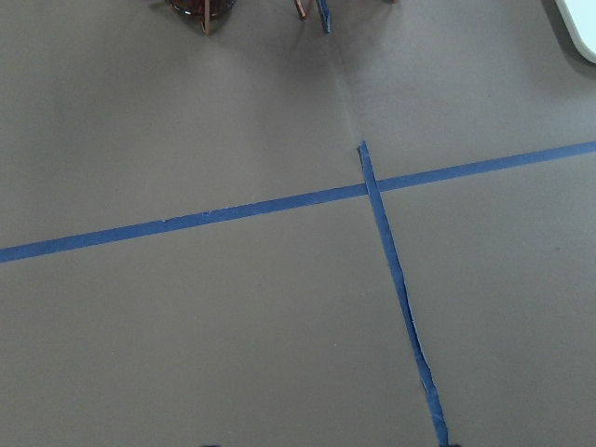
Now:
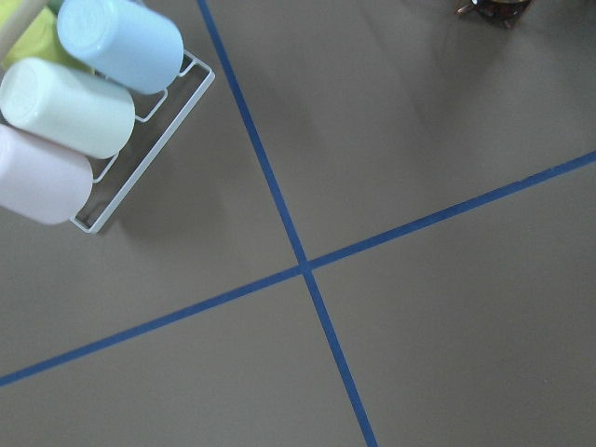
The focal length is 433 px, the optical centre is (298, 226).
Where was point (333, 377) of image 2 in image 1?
out of view
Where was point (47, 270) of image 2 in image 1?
out of view
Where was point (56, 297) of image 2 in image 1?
out of view
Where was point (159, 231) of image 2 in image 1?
out of view
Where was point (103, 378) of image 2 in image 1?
out of view
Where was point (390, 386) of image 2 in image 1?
out of view
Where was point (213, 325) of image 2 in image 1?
out of view
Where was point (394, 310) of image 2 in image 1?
out of view
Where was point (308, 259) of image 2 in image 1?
out of view
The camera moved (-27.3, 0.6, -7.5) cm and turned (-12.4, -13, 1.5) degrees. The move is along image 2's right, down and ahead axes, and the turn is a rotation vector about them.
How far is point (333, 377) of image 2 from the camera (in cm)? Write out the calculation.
Same point in image 1: out of view, so can't triangulate
Depth by eye ~ 41.6 cm
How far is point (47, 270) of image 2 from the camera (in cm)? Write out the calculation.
Same point in image 1: out of view, so can't triangulate
Depth by eye ~ 43.9 cm
